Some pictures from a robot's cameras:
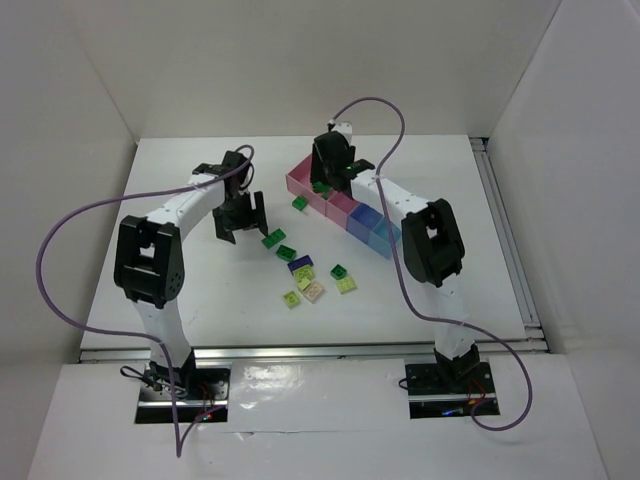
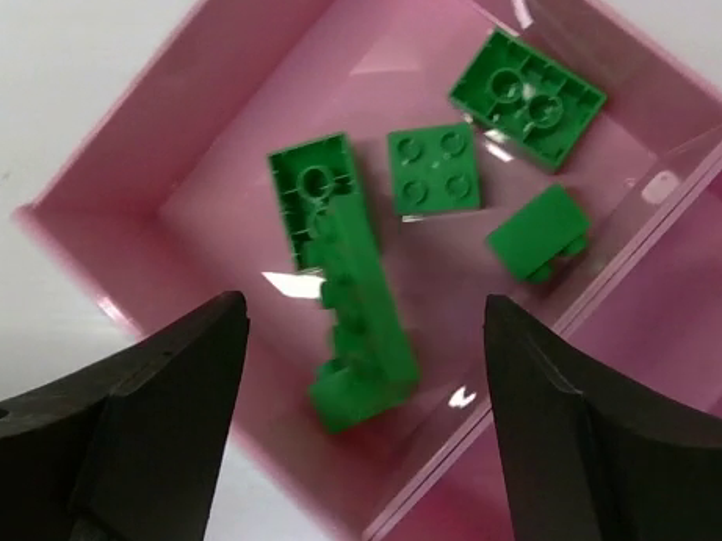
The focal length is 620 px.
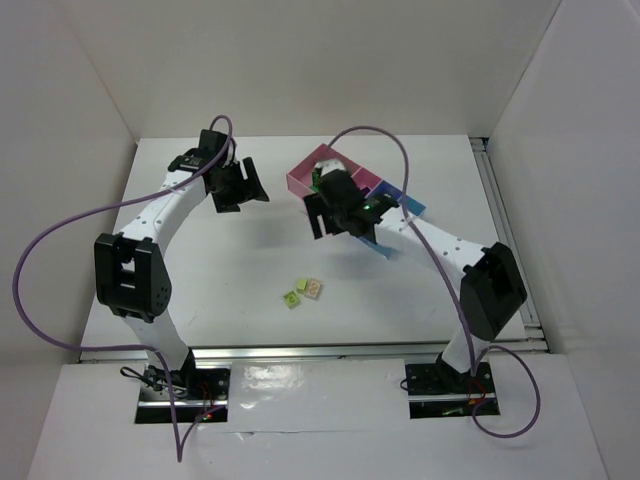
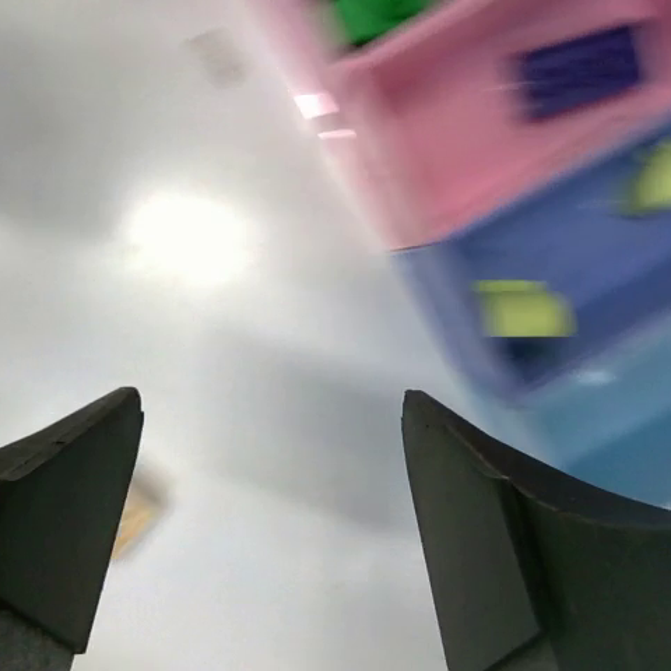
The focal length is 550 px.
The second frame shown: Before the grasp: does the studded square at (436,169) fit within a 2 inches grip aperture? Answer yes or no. yes
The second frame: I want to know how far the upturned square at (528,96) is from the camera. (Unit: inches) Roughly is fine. It's 9 inches away.
